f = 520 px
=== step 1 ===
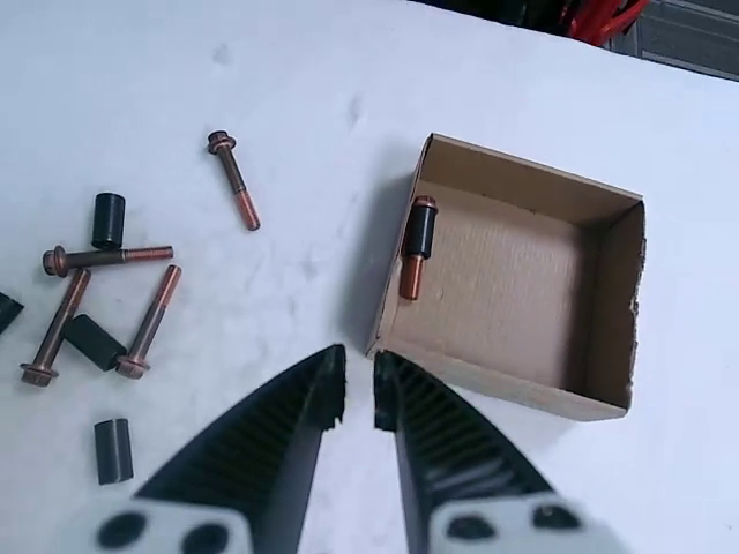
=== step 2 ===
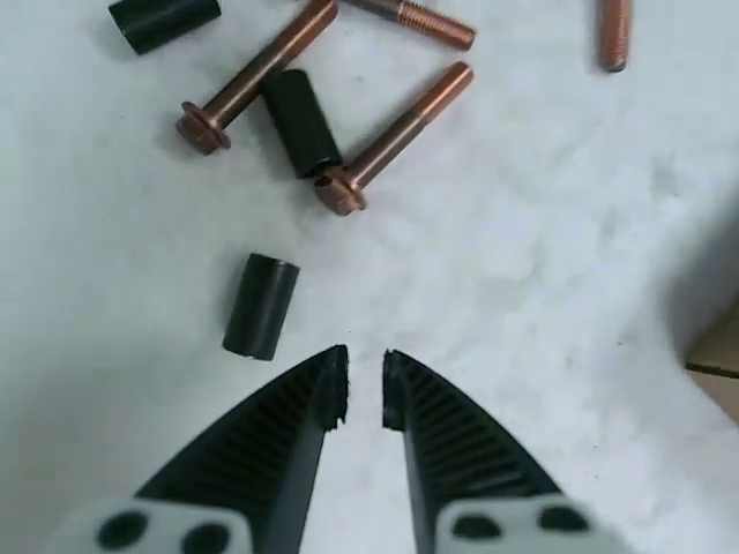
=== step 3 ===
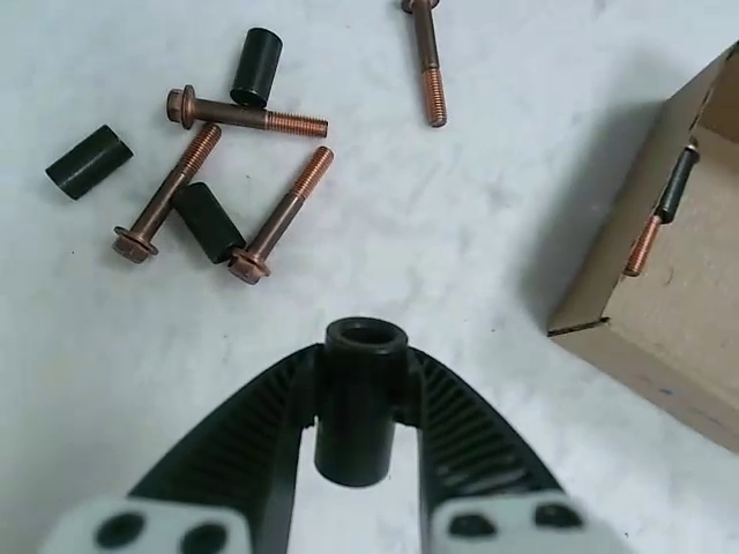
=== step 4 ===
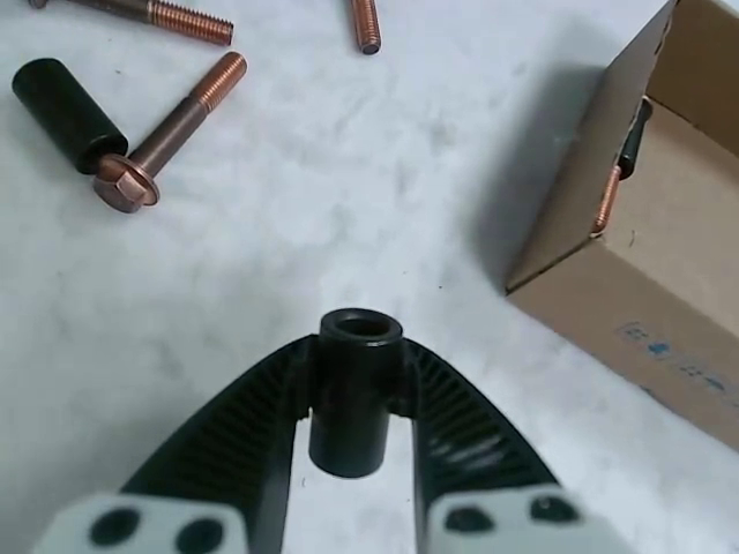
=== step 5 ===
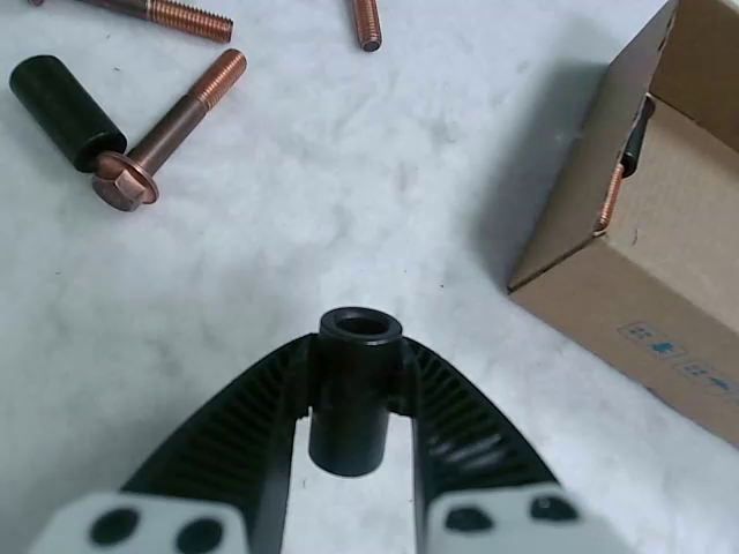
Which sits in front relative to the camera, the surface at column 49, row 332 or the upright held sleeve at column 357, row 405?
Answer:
The upright held sleeve at column 357, row 405.
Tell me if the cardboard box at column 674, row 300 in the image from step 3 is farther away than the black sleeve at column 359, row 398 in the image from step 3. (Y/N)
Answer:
Y.
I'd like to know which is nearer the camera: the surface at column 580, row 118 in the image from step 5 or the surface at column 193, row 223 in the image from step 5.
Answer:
The surface at column 193, row 223 in the image from step 5.
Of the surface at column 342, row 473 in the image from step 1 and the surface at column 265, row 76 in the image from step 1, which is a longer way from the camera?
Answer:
The surface at column 265, row 76 in the image from step 1.
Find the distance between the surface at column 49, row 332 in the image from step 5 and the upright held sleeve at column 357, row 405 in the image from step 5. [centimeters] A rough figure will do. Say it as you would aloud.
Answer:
Nine centimetres.
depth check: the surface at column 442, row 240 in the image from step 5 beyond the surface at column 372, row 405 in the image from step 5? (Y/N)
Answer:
Y.
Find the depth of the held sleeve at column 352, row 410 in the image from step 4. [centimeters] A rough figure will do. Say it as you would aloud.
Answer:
Twelve centimetres.
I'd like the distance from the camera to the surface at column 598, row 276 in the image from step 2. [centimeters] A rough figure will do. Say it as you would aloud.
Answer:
Nineteen centimetres.
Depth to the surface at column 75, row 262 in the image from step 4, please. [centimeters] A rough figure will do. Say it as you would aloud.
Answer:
Sixteen centimetres.
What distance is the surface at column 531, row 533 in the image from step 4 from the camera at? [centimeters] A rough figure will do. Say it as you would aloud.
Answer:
Seven centimetres.
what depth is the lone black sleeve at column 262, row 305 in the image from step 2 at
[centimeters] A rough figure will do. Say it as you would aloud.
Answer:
Seventeen centimetres.
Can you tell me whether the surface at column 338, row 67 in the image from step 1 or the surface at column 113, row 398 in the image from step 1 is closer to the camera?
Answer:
The surface at column 113, row 398 in the image from step 1.
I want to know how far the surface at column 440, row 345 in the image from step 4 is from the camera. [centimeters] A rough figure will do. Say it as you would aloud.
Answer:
Eighteen centimetres.
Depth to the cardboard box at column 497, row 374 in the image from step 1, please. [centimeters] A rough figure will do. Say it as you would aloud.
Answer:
Twenty-nine centimetres.
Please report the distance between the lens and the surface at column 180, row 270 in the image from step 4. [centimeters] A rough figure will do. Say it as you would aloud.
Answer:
Seventeen centimetres.
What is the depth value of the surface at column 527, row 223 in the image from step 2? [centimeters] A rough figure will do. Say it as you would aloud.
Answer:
Nineteen centimetres.
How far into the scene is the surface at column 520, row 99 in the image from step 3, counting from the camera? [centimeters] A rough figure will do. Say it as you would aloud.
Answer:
Twenty-seven centimetres.
